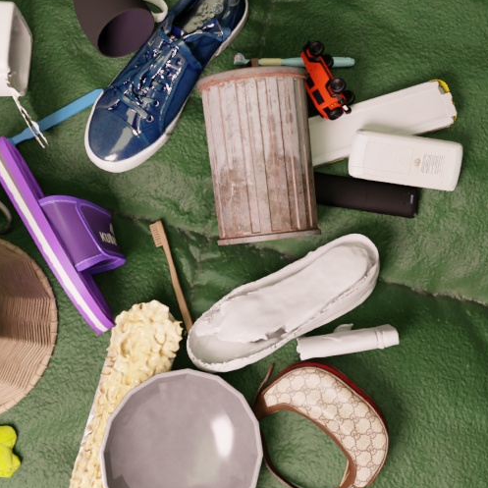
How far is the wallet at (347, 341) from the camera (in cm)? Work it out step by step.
Opposite edges: (296, 346), (397, 331)
Physical size parallel to the image plane ≈ 11.8 cm
Size in pixels = √((397 - 296)² + (346 - 331)²) = 102 px
Focal length ≈ 900 px
Depth = focal length · physical size / size in pixels = 900 · 11.8 / 102 = 104.1 cm
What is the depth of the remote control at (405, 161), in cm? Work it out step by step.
Opposite edges: (349, 152), (460, 168)
Physical size parallel to the image plane ≈ 13.7 cm
Size in pixels = √((460 - 349)² + (168 - 152)²) = 112 px
Depth = focal length · physical size / size in pixels = 900 · 13.7 / 112 = 110.1 cm
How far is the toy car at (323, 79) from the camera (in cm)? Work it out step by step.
Opposite edges: (303, 47), (342, 114)
Physical size parallel to the image plane ≈ 9.5 cm
Size in pixels = √((342 - 303)² + (114 - 47)²) = 78 px
Depth = focal length · physical size / size in pixels = 900 · 9.5 / 78 = 109.6 cm
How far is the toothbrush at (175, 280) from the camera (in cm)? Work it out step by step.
Opposite edges: (153, 222), (189, 330)
Physical size parallel to the image plane ≈ 13.8 cm
Size in pixels = √((189 - 153)² + (330 - 222)²) = 114 px
Depth = focal length · physical size / size in pixels = 900 · 13.8 / 114 = 108.9 cm
